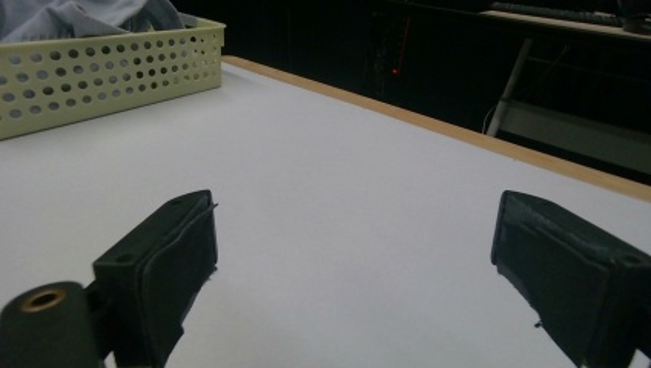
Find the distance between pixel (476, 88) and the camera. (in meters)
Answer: About 1.665 m
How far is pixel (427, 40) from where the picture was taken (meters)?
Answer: About 1.805 m
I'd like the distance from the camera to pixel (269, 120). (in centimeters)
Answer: About 40.2 cm
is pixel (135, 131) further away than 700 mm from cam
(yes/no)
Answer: No
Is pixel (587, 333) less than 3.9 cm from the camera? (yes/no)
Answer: No
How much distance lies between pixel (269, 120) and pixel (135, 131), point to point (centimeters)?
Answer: About 14.4 cm
